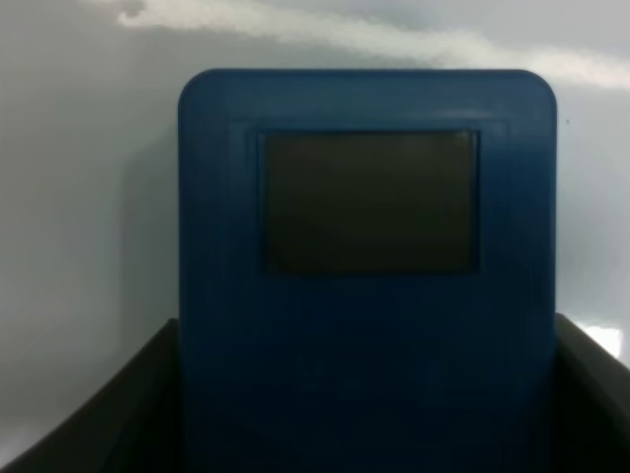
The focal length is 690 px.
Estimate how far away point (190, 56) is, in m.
0.118
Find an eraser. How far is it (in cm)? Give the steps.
Position in the image: (368, 264)
Opposite edges: (182, 274), (554, 276)
Span in the image = √((554 - 182)² + (276 - 274)²) = 372 px
Physical span ≈ 5.2 cm
Distance from the camera = focal length × physical span / span in the image = 690 × 5.2 / 372 = 9.6 cm
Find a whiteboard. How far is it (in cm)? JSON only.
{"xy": [83, 161], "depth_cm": 11.6}
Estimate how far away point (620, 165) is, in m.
0.124
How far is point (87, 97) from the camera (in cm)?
11.6
